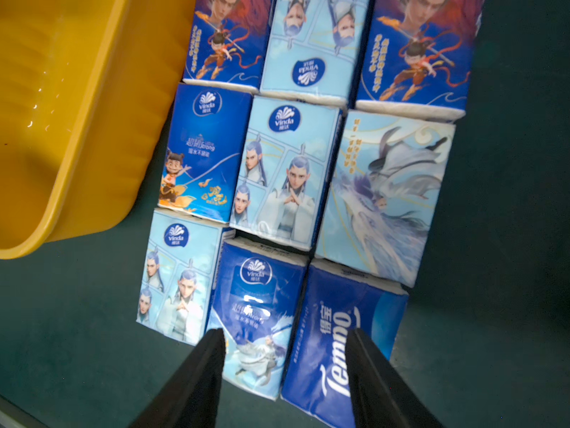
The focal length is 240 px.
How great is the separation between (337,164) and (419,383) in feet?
0.426

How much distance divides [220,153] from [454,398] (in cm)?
18.9

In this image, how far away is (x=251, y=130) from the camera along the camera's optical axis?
0.140 meters

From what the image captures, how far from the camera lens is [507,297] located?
5.36 inches

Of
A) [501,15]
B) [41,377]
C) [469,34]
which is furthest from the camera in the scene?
[41,377]

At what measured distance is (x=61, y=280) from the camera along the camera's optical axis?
0.699 ft

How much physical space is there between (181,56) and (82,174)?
99 mm

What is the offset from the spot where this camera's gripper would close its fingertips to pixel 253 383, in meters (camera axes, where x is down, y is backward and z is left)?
(0.042, -0.043, 0.015)

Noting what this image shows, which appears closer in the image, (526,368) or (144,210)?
(526,368)

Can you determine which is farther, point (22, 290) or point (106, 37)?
point (22, 290)

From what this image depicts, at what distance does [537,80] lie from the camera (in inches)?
5.24

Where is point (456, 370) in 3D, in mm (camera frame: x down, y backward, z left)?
(83, -142, -97)

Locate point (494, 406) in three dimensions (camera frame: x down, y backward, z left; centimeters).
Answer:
(9.8, -13.8, -11.4)

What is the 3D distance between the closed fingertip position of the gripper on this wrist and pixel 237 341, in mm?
57

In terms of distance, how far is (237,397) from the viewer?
0.173 meters

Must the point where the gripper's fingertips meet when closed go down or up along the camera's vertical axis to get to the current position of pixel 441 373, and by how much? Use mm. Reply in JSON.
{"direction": "down", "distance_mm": 36}

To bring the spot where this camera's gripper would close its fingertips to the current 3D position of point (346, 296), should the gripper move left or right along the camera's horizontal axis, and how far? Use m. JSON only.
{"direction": "right", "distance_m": 0.035}

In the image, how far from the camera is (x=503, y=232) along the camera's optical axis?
13.6 cm

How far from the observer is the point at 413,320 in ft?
0.481

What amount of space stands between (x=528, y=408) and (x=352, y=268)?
0.375ft

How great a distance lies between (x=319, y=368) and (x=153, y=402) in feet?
0.288

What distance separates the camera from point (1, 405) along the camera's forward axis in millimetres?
229

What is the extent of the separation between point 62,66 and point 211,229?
0.219 meters

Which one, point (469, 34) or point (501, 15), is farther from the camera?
point (501, 15)

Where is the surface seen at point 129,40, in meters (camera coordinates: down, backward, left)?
(-0.092, -0.130, 0.088)

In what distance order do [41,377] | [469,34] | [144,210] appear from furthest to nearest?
1. [41,377]
2. [144,210]
3. [469,34]

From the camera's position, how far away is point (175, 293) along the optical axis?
15.1 centimetres
